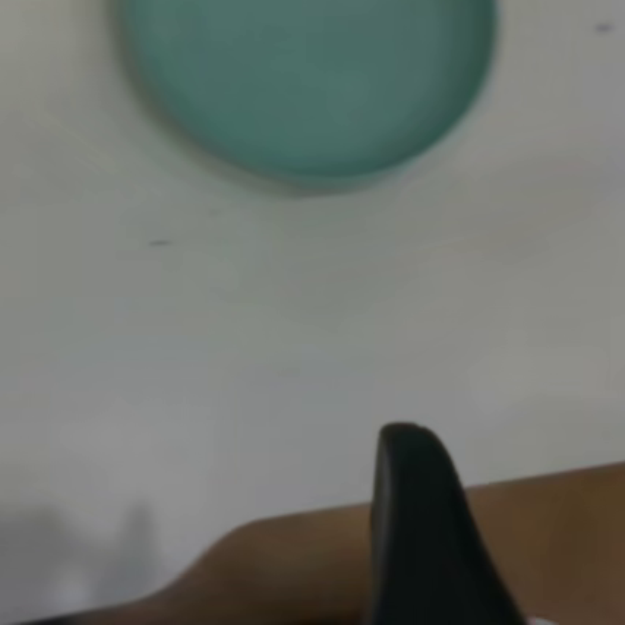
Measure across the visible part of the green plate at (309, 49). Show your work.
Actual span ≈ 19.7 cm
Opposite edges: (123, 55), (492, 55)
Span in the image = 492 − 123 = 369 px
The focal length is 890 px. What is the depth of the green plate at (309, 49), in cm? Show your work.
Distance from the camera = focal length × actual span / span in the image = 890 × 19.7 / 369 = 47.5 cm
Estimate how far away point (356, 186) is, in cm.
45.5
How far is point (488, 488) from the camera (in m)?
0.437
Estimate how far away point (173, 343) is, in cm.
41.6
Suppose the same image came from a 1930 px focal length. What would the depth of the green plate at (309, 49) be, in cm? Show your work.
Distance from the camera = focal length × actual span / span in the image = 1930 × 19.7 / 369 = 103.0 cm
